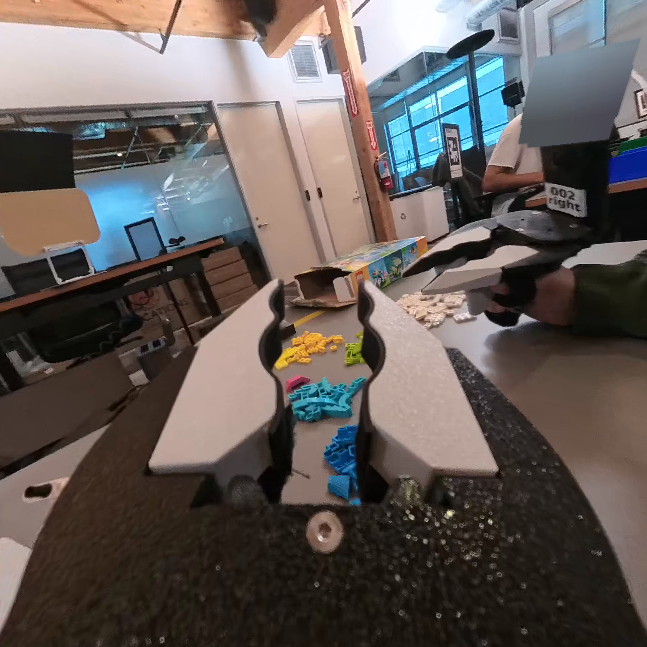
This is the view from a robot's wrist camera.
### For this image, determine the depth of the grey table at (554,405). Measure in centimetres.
23.6

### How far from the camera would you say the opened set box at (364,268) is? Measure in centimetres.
60.1

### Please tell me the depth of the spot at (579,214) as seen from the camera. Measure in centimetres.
27.9

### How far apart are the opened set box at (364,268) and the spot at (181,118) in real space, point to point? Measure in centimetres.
409.2

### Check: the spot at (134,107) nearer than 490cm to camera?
Yes.

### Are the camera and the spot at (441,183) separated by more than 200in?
No.

